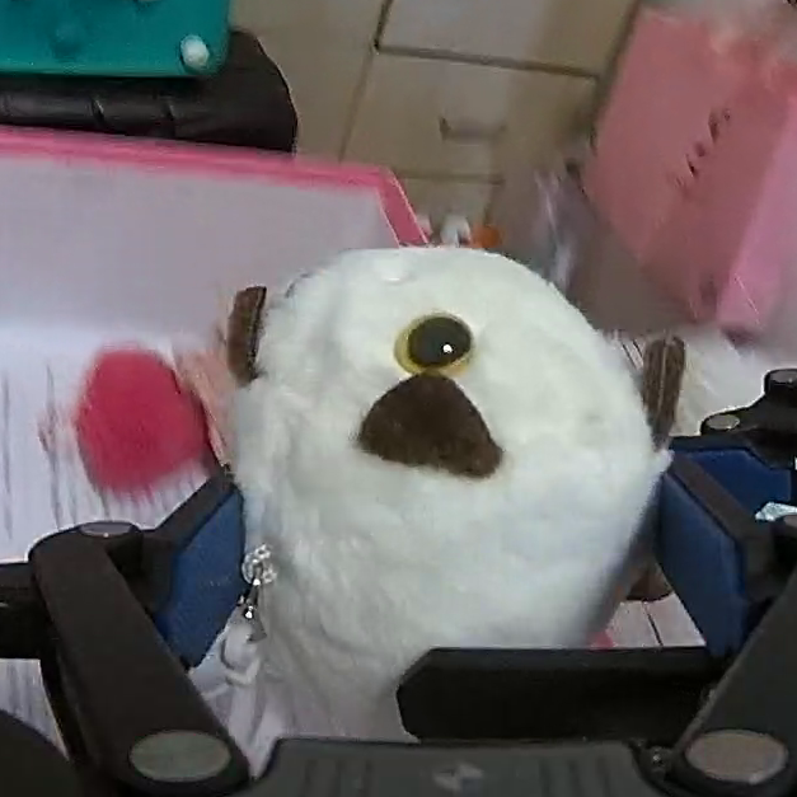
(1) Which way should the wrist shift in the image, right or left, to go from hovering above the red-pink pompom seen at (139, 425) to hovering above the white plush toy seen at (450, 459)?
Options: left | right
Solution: right
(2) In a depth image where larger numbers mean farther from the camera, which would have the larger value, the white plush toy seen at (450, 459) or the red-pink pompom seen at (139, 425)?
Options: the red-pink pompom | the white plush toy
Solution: the red-pink pompom
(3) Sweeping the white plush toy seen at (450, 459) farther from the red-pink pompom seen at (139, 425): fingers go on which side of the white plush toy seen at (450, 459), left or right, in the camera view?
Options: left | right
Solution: left
